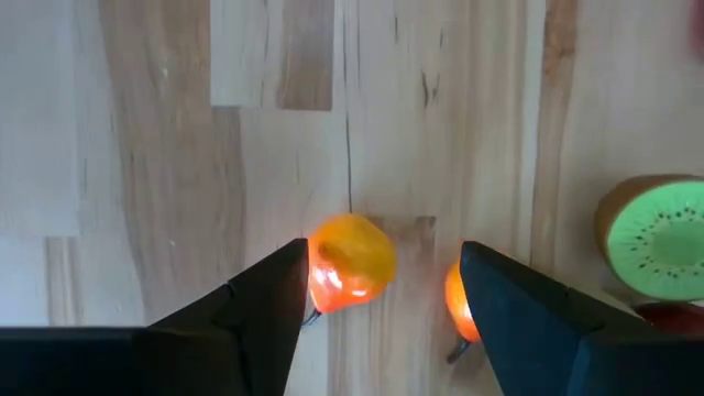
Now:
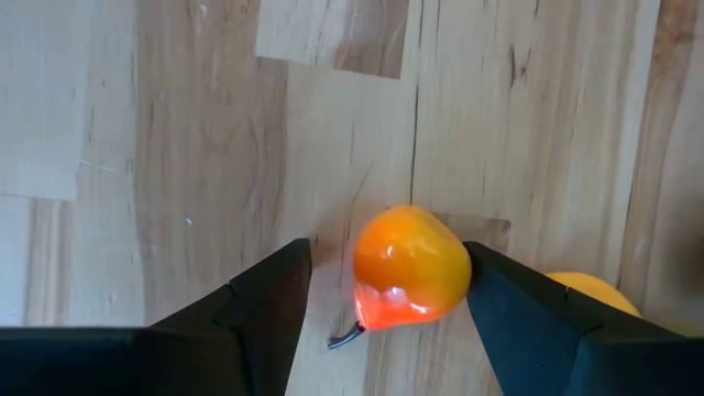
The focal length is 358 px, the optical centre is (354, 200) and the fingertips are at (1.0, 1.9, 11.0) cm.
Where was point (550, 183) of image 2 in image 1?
[466, 183]
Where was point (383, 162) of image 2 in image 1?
[324, 181]
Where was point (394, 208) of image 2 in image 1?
[337, 217]
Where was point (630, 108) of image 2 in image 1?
[528, 116]
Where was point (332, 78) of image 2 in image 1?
[276, 117]
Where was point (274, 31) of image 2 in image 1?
[224, 83]
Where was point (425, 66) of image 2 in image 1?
[352, 98]
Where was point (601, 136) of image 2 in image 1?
[505, 141]
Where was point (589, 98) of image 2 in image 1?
[492, 110]
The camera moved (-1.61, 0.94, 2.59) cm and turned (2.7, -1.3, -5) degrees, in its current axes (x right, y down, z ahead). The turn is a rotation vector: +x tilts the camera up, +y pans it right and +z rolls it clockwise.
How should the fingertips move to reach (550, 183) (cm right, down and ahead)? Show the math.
Match in image 1: (466, 183)
Lens distortion: small
With the camera's turn undone = (466, 183) rotated by (-2.7, 1.3, 5) degrees = (475, 210)
Parallax in x = 475 - 550 = -75 px
Pixels from centre = 475 - 354 = 121 px
Depth = (focal length · move right - pixels from centre · move ahead) / parallax = (358 · (-1.61) - 121 · 2.59) / (-75) = (-576.38 - 313.39) / (-75) = -889.77 / (-75) = 11.9 cm
Right of the camera = (x - centre x) · depth / focal length = (550 - 354) · 11.9 / 358 = 6.5 cm
Down from the camera = (y - centre y) · depth / focal length = (183 - 200) · 11.9 / 358 = -0.6 cm
From the fingertips = (right, down, depth) - fingertips = (6.5, -0.6, 11.9) - (1.0, 1.9, 11.0) = (5.5, -2.5, 0.9) cm
Between the fingers? no
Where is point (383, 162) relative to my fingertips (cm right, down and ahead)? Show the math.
Match in image 1: (324, 181)
Lens distortion: small
With the camera's turn undone = (324, 181) rotated by (-2.7, 1.3, 5) degrees = (333, 196)
Parallax in x = 333 - 383 = -50 px
Pixels from centre = 333 - 354 = -21 px
Depth = (focal length · move right - pixels from centre · move ahead) / parallax = (358 · (-1.61) - (-21) · 2.59) / (-50) = (-576.38 - (-54.39)) / (-50) = -521.99 / (-50) = 10.4 cm
Right of the camera = (x - centre x) · depth / focal length = (383 - 354) · 10.4 / 358 = 0.8 cm
Down from the camera = (y - centre y) · depth / focal length = (162 - 200) · 10.4 / 358 = -1.1 cm
From the fingertips = (right, down, depth) - fingertips = (0.8, -1.1, 10.4) - (1.0, 1.9, 11.0) = (-0.2, -3.0, -0.6) cm
Between the fingers? no
